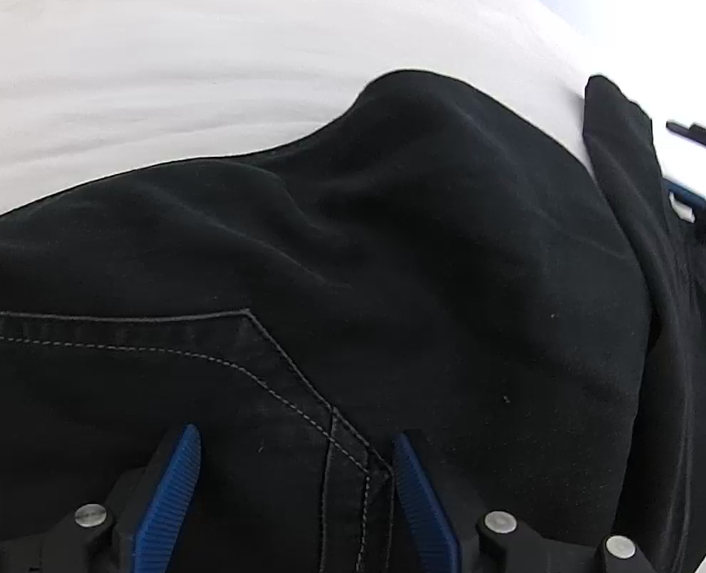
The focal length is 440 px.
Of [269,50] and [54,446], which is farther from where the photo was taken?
[269,50]

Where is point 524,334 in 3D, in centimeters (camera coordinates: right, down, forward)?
(5.8, 1.5, 14.1)

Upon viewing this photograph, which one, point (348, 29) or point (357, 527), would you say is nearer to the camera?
point (357, 527)

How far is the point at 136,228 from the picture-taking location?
0.13m

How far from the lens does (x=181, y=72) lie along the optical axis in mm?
187

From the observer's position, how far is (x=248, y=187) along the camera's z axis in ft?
0.50

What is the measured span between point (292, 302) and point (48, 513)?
3.73 inches

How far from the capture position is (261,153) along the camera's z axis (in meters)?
0.17

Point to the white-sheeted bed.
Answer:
[126, 45]

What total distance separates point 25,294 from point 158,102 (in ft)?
0.35

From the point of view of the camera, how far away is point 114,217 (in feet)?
0.41

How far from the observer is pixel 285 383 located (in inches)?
4.92

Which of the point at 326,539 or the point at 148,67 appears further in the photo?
the point at 148,67

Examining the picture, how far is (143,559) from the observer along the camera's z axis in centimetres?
6.0

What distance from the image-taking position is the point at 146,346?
11.4 cm

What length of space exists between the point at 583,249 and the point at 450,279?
0.07 metres

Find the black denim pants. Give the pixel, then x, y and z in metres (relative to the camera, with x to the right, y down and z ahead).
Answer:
(269,285), at (-0.026, 0.000, 0.134)

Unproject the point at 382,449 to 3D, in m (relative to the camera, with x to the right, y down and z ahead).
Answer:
(0.010, 0.047, 0.123)

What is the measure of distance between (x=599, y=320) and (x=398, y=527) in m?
0.10

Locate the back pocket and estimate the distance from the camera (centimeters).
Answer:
[97,399], 10.3 centimeters
